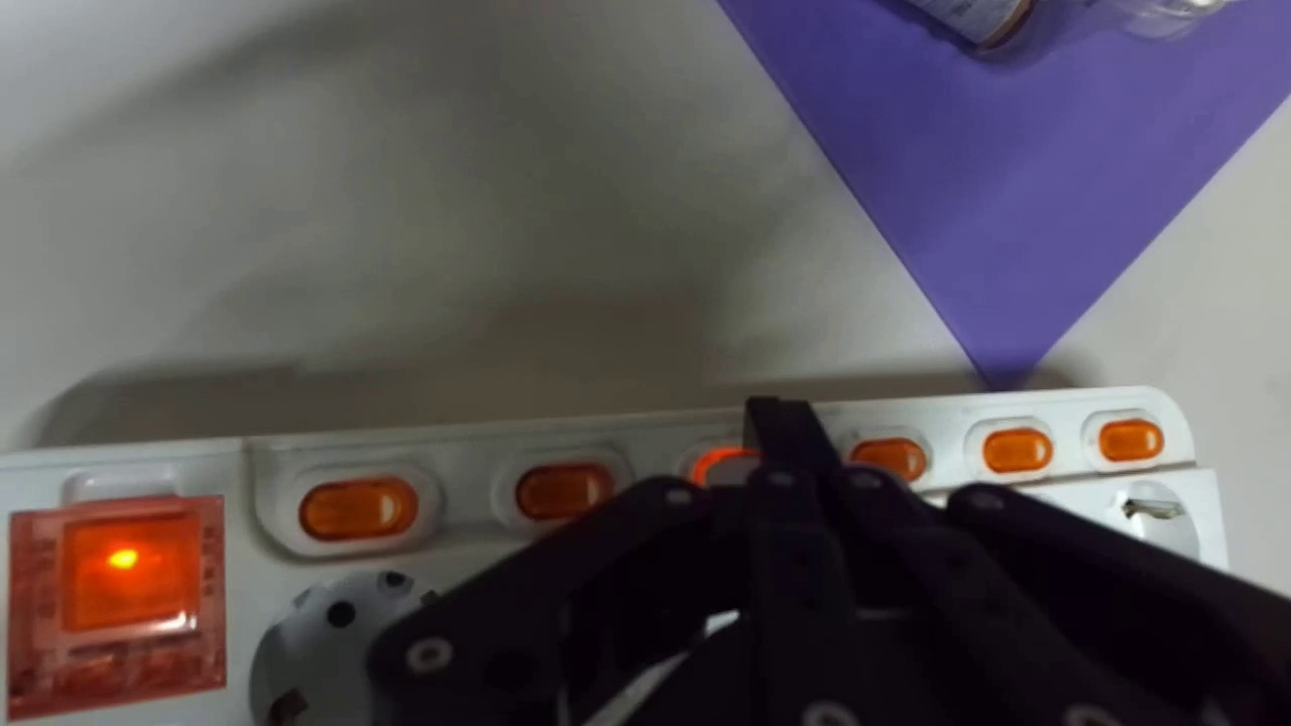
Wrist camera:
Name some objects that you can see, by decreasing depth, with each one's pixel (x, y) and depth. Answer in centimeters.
1. purple paper sheet: [1014, 199], 26.5 cm
2. white power strip: [296, 601], 14.0 cm

